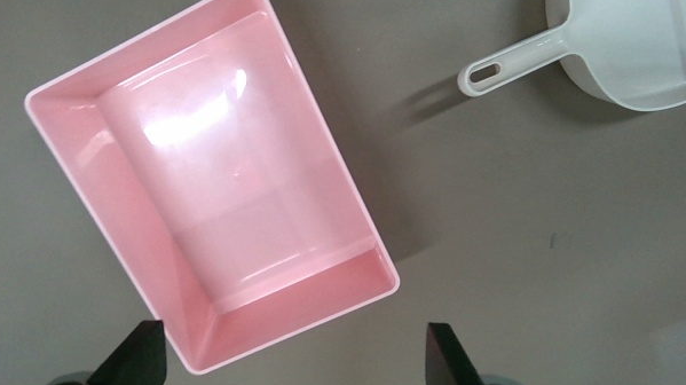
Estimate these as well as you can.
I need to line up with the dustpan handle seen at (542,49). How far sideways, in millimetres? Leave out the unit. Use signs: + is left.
-217
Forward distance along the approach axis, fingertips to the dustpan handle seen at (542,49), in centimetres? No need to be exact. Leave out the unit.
27
